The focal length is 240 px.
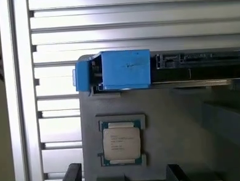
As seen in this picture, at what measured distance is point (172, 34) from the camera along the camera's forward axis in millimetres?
291

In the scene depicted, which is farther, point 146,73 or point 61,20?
point 61,20

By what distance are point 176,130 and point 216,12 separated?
0.475 feet

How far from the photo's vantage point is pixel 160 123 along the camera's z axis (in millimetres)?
289

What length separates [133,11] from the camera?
11.28 inches

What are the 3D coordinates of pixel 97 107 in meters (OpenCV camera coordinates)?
(-0.027, 0.020, 0.284)

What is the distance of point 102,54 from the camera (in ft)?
0.43

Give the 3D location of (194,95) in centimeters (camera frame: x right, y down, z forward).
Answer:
(8.6, 0.6, 28.9)

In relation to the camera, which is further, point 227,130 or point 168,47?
point 168,47

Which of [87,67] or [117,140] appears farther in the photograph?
[117,140]

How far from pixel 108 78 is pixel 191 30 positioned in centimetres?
19.6

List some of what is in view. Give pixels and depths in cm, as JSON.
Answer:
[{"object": "cpu", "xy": [121, 141], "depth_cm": 27.4}]

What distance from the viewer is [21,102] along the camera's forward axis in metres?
0.29

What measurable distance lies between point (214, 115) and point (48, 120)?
188mm

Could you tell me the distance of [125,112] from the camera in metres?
0.29

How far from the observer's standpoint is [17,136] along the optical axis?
28.7 centimetres

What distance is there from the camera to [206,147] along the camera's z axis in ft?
0.96

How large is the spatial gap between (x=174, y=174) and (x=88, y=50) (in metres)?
0.19
